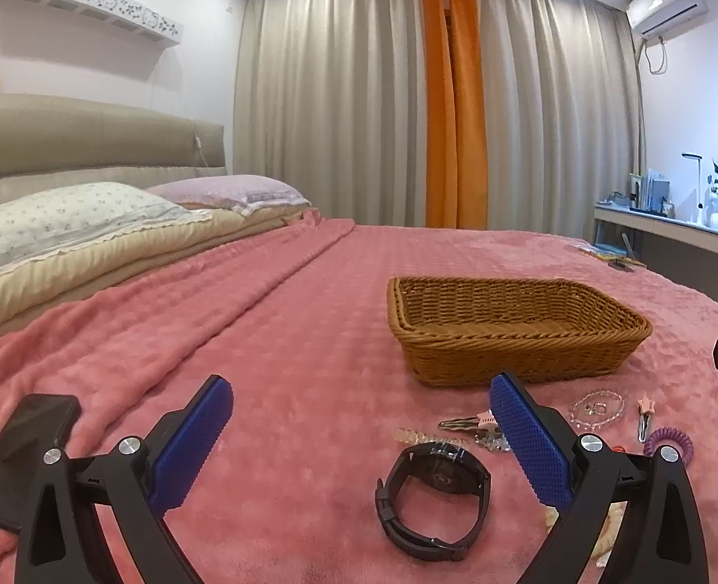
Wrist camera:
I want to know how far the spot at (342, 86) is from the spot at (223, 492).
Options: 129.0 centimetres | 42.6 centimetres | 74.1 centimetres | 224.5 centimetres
224.5 centimetres
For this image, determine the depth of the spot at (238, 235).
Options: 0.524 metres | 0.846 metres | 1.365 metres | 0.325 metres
0.846 metres
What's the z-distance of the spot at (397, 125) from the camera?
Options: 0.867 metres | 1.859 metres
1.859 metres
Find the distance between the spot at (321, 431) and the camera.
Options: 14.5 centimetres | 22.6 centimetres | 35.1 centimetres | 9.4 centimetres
22.6 centimetres
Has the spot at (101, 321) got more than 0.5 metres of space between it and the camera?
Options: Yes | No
No
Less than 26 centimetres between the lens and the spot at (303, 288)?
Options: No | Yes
No
